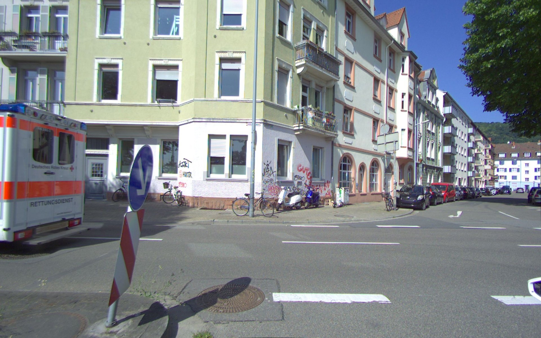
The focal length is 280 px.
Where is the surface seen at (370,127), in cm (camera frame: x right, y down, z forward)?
(793, -342, 2255)

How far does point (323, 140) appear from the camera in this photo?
687 inches

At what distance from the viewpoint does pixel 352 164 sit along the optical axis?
20.4 m

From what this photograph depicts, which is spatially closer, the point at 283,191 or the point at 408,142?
the point at 283,191

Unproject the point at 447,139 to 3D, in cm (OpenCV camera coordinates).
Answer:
(2731, -469, 4342)

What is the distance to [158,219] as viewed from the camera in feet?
33.3

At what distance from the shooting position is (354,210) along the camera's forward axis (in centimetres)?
1372

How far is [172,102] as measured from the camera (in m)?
14.5

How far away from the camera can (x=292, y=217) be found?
10540 mm

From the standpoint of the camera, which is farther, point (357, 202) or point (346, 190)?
point (346, 190)

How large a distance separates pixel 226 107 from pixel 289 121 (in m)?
3.48

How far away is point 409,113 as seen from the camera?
1084 inches

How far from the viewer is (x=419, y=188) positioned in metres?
18.8

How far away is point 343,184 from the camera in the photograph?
19919 mm

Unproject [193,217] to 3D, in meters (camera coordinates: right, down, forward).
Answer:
(-3.00, 1.66, 10.47)

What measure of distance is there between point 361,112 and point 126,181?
69.6 ft

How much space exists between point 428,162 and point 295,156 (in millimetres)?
27527

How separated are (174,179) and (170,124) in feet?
9.46

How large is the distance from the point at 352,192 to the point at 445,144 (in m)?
28.3

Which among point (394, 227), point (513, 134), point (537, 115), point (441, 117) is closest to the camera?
point (394, 227)

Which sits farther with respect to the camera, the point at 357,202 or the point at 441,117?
the point at 441,117

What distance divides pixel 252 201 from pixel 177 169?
18.2ft

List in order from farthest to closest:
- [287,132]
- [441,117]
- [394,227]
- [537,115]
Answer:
[441,117] > [537,115] > [287,132] > [394,227]
